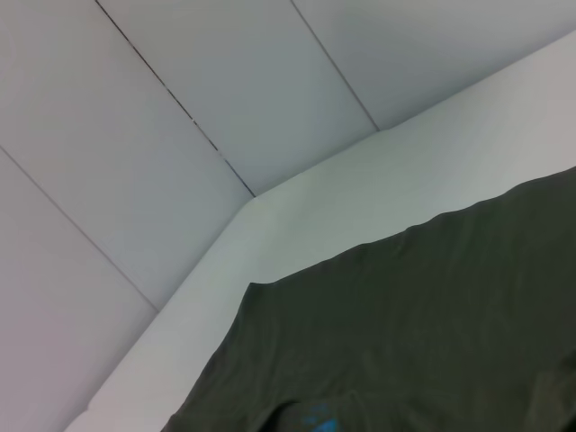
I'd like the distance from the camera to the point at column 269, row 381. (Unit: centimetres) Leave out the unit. 56.1
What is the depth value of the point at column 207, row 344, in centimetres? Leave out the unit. 76.3
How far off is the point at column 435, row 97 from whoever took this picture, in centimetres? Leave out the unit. 95.0
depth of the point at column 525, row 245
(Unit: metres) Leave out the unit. 0.473
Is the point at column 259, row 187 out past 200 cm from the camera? nope
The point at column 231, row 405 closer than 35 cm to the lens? nope
